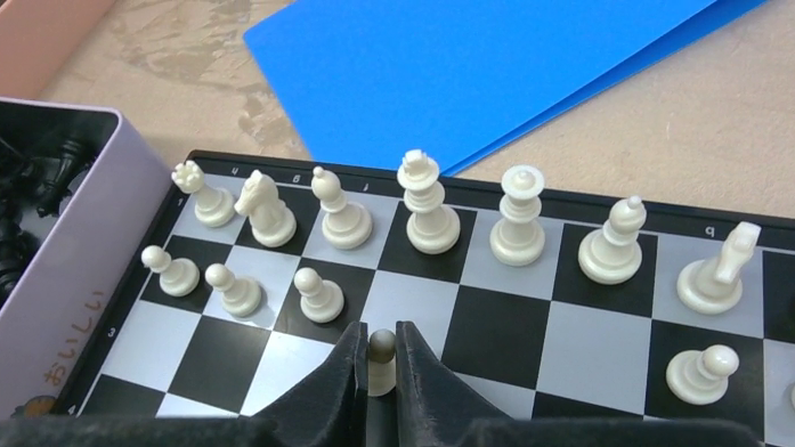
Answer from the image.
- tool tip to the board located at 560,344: 2 inches
